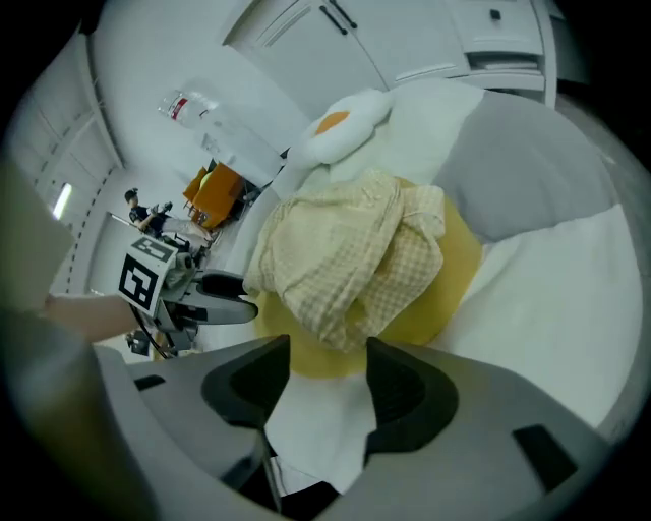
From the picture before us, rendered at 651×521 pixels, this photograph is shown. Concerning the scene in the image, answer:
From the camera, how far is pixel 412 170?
0.734 feet

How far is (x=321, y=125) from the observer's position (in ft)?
1.194

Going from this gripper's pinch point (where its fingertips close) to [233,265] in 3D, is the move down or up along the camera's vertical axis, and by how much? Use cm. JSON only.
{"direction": "up", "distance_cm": 4.8}

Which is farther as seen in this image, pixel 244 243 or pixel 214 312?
pixel 244 243

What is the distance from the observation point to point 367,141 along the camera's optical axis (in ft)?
0.983

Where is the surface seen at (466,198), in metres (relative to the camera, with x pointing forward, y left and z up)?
(0.147, -0.174, 0.081)

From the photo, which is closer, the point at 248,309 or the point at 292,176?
the point at 248,309

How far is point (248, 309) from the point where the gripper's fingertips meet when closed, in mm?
113

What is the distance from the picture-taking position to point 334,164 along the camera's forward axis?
36.5 centimetres

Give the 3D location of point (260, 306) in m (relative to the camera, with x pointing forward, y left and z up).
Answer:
(0.278, 0.130, -0.084)

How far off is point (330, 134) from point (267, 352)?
1.442 ft

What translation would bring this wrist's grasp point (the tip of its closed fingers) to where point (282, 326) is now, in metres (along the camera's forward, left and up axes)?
(0.119, 0.065, -0.046)

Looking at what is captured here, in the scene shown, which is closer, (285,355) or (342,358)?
(285,355)

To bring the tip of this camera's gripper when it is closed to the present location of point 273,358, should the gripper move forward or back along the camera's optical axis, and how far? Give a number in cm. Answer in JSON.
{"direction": "back", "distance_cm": 3.5}

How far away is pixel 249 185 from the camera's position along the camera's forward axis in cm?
145.2

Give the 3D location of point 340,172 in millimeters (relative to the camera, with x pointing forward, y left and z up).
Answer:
(342, -29, 221)

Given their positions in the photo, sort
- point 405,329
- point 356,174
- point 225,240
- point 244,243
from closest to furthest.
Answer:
1. point 405,329
2. point 356,174
3. point 244,243
4. point 225,240

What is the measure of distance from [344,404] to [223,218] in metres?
1.885

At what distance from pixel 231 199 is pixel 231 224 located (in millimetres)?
406

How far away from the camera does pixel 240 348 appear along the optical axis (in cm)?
6.4

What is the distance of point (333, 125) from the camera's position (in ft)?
1.049

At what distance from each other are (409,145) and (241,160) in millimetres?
1422

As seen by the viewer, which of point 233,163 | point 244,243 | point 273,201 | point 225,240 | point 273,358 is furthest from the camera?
point 225,240

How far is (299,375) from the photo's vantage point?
178 millimetres

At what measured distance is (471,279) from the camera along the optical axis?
112 mm

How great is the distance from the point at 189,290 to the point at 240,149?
4.703ft

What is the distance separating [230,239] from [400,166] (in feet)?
6.204
